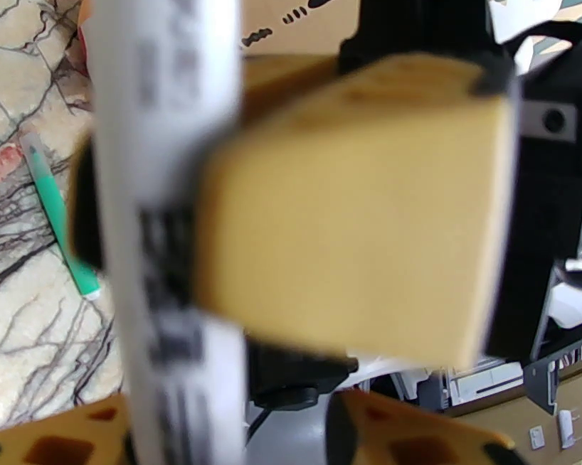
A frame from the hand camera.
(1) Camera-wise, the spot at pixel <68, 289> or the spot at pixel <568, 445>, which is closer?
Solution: The spot at pixel <68, 289>.
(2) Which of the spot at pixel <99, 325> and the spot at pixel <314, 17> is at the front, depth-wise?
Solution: Pretty sure it's the spot at pixel <99, 325>.
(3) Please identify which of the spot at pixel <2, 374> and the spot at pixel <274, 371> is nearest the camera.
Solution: Closer: the spot at pixel <2, 374>
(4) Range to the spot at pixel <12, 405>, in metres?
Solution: 0.239 m.
